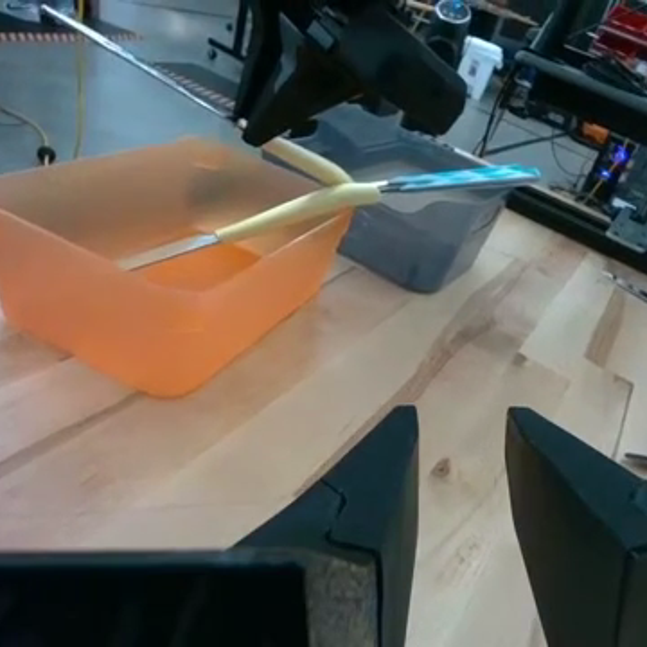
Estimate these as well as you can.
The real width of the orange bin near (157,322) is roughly 18.9 centimeters.
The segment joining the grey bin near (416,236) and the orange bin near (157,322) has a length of 23.2 centimeters.
